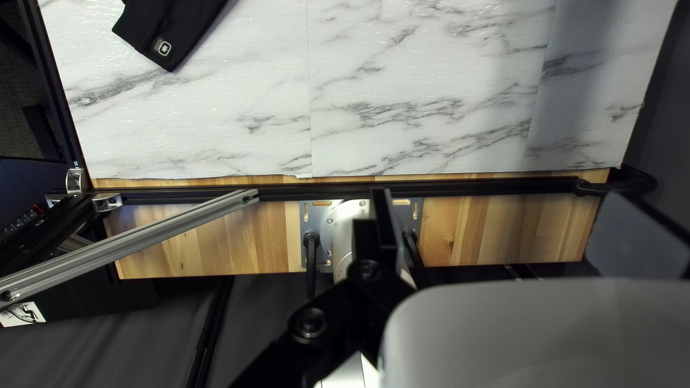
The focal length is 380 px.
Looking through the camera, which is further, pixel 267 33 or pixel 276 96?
pixel 276 96

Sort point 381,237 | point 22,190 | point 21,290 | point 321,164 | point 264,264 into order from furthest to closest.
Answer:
point 22,190 > point 264,264 > point 321,164 > point 21,290 > point 381,237

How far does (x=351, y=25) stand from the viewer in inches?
18.14

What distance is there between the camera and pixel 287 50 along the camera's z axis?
468 mm

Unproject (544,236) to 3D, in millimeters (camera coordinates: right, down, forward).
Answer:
(344, 67, 618)

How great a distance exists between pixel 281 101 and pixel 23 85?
3.699 feet

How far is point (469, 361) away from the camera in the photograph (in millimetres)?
65

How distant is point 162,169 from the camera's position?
0.52 meters

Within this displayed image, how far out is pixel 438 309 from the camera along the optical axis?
2.94 inches

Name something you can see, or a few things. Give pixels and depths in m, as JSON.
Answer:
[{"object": "small label", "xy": [161, 46], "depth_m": 0.451}]

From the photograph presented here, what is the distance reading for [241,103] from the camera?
49.3cm

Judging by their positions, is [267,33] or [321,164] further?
[321,164]

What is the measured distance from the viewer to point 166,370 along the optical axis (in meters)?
0.81

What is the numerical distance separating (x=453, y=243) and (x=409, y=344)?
57.4 centimetres

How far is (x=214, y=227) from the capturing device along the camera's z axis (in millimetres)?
574

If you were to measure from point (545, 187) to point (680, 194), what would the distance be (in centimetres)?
18.7

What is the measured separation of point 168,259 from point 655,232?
601mm

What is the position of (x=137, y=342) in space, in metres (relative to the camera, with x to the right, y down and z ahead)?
(-0.456, 0.339, 0.878)
